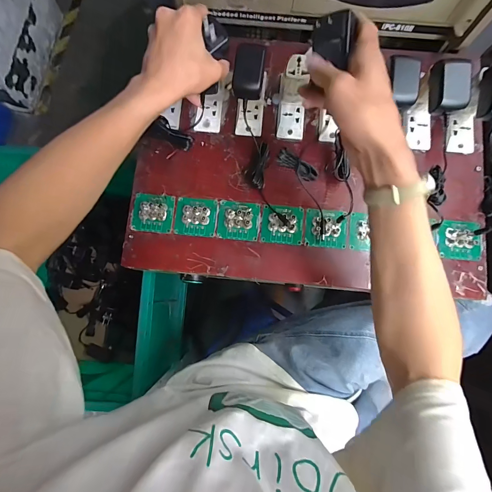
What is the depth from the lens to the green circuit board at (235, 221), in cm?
47.7
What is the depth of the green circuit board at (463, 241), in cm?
46.5
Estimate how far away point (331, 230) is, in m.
0.466
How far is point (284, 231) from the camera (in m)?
0.468
